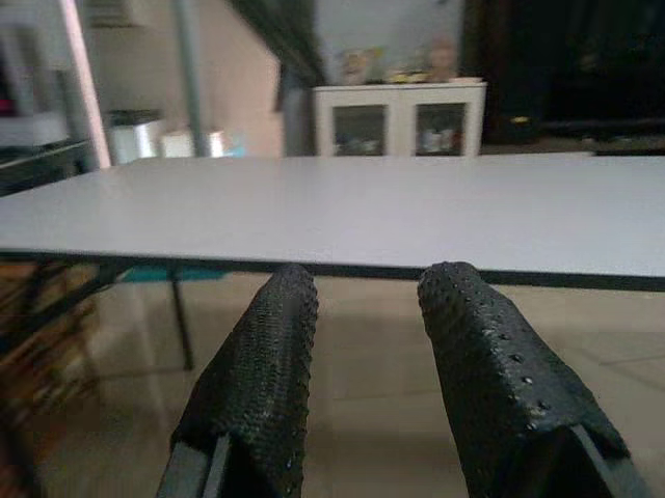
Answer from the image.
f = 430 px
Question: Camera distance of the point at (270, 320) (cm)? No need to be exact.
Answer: approximately 8 cm

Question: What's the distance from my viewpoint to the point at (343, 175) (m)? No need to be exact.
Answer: approximately 0.87 m

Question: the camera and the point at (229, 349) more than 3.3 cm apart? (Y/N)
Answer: Y

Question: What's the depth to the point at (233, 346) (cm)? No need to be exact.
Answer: approximately 7 cm

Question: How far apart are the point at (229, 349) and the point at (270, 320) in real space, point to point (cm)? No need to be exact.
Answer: approximately 1 cm

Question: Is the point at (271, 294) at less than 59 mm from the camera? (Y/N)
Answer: N

